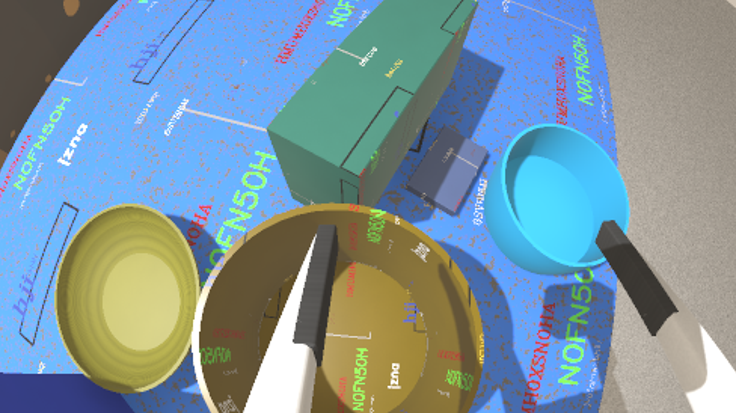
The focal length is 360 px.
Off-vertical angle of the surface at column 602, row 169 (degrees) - 2°
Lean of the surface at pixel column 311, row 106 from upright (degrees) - 90°
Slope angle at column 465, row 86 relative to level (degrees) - 0°
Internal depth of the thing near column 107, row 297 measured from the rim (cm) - 3.2 cm
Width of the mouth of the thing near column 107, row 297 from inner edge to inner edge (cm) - 14.0 cm
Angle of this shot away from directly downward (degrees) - 21°
